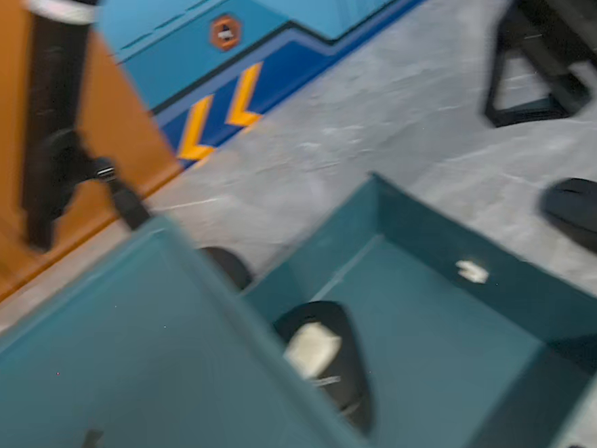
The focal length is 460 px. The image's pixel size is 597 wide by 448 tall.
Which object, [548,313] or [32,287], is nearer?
[548,313]

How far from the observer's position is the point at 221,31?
597 millimetres

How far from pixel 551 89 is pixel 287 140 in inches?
15.81

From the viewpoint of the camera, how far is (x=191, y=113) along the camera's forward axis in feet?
2.053

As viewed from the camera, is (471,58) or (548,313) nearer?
(548,313)

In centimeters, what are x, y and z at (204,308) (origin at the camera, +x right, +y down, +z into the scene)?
(-3.7, 3.1, 18.7)

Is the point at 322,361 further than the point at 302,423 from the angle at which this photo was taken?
Yes

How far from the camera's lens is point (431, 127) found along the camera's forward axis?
0.543m

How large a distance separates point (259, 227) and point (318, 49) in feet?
1.028

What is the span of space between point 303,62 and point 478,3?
28.6 centimetres

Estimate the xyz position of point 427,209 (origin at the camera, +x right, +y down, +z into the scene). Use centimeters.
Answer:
(8.9, -1.0, 30.7)

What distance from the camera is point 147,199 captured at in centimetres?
61.1

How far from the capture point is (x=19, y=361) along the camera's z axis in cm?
19.8

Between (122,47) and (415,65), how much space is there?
1.237 ft

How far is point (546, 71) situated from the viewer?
8.95 inches

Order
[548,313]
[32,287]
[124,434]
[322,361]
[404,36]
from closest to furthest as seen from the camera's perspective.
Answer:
[124,434] → [322,361] → [548,313] → [32,287] → [404,36]

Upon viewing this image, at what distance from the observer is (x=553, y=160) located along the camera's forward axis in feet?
1.504

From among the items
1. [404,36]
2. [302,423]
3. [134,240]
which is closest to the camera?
[302,423]

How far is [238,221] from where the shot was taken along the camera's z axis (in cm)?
53.8

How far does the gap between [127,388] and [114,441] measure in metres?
0.017

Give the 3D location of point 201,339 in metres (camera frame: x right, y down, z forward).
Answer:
(-0.036, 0.041, 0.179)

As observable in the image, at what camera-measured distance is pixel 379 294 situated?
338mm

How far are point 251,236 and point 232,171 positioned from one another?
4.47 inches
